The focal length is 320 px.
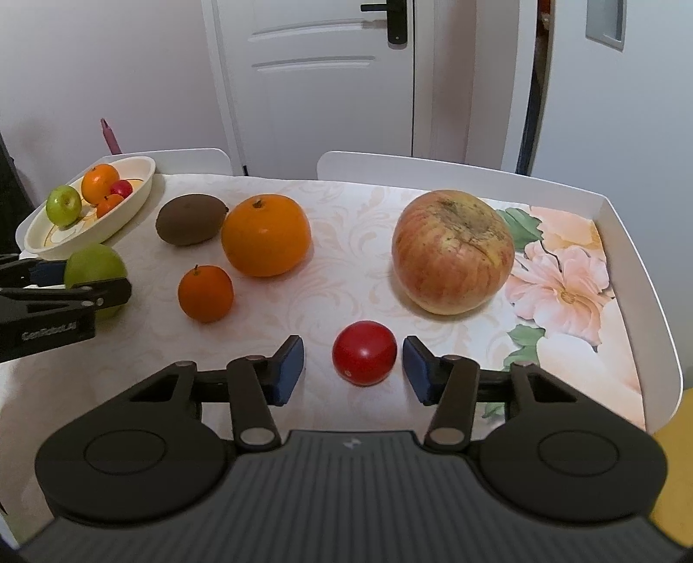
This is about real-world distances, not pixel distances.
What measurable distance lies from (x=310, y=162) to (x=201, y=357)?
124.2 centimetres

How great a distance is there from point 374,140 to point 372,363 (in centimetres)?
114.1

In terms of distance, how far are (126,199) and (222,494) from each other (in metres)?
0.320

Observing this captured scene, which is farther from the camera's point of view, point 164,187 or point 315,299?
point 164,187

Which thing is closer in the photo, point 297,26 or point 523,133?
point 523,133

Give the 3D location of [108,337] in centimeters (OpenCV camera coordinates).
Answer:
(-17.6, 5.2, 18.2)

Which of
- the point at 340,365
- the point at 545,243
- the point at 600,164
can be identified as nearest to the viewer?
the point at 340,365

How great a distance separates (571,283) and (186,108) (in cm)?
132.0

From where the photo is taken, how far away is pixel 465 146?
106.4 cm

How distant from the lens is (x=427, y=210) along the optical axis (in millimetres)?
163

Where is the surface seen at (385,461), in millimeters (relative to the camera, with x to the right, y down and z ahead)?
(6, 35, 50)

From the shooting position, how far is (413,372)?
112 millimetres

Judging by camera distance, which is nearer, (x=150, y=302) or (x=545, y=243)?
(x=150, y=302)

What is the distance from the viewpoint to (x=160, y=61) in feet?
2.725

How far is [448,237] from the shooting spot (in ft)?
0.496

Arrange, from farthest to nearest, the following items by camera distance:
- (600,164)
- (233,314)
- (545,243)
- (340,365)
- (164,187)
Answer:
(164,187) > (600,164) > (545,243) > (233,314) > (340,365)

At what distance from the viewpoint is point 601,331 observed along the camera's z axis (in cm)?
16.5

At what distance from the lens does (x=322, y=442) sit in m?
0.056

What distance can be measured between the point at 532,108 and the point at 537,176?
0.079 meters

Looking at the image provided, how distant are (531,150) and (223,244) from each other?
31.7 centimetres

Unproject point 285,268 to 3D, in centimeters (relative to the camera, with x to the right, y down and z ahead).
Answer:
(-4.3, 0.1, 20.8)

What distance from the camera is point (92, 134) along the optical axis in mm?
674

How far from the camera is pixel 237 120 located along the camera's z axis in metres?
1.253
